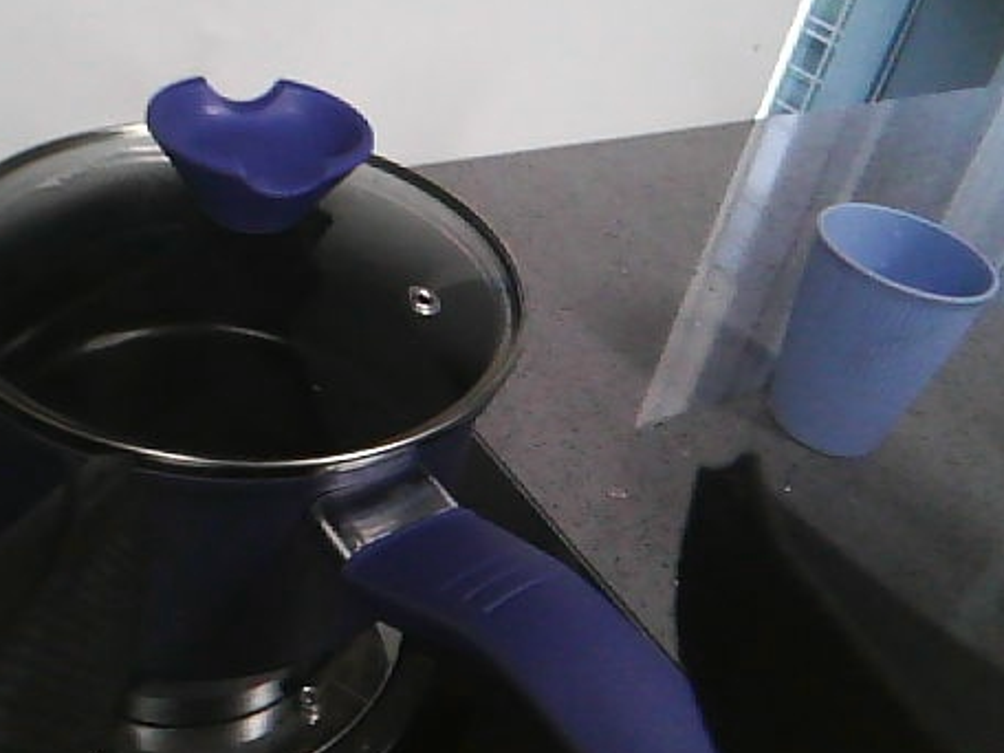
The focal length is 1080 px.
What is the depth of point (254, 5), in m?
0.569
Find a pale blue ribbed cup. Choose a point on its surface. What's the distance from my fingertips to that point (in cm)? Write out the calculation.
Where the fingertips would meet: pixel (420, 537), depth ≈ 11.6 cm
Pale blue ribbed cup: pixel (890, 296), depth ≈ 46.4 cm
Ahead = object depth − fingertip depth = 46.4 − 11.6 = 34.8 cm
Right of the fingertips ≈ 19.9 cm
Down from the fingertips ≈ -0.5 cm
Straight-line distance = √(ahead² + right² + down²) = √(34.8² + 19.9² + (-0.5)²) = 40.1 cm
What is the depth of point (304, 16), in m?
0.590
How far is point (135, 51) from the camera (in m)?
0.544
